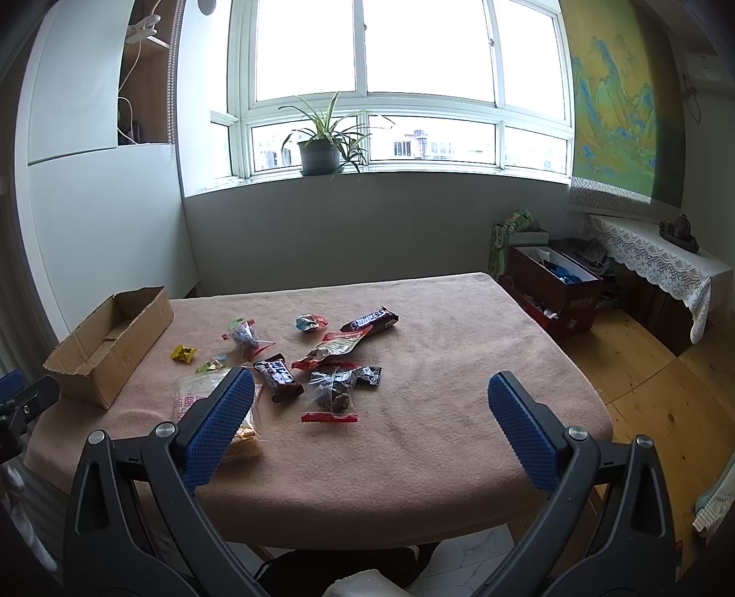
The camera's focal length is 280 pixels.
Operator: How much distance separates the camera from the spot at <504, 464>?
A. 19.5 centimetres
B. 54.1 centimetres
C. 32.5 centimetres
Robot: A. 19.5 centimetres
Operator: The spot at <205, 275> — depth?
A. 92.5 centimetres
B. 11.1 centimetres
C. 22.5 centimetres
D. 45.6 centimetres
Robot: A. 92.5 centimetres
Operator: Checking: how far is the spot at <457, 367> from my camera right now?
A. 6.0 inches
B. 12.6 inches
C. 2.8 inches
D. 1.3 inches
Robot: B. 12.6 inches
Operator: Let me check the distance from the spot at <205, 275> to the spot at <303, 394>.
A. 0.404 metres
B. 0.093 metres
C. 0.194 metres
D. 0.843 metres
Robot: D. 0.843 metres
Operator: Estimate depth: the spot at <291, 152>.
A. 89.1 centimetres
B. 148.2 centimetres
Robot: B. 148.2 centimetres
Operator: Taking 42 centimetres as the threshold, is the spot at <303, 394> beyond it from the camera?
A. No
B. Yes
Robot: A. No
